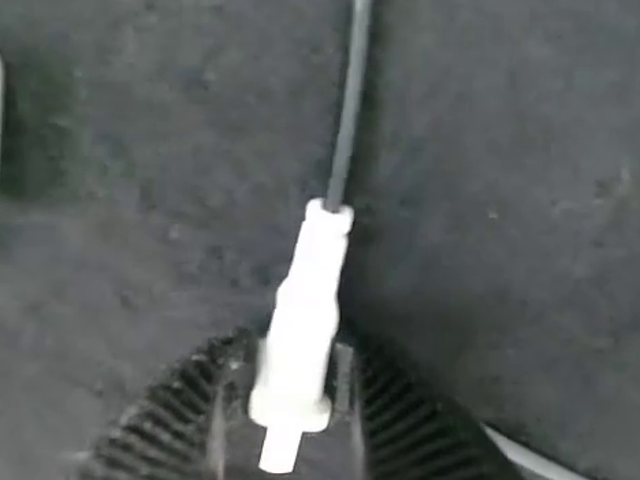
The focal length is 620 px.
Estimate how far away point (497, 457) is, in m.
0.09
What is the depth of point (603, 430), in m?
0.13
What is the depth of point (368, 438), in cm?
9.6
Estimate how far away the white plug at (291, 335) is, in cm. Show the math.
True size ≈ 1.2 cm
Endpoints: (268, 333), (332, 340)
Apparent size = √((332 - 268)² + (340 - 333)²) = 64 px
Distance from the camera = focal length × true size / apparent size = 620 × 1.2 / 64 = 11.6 cm
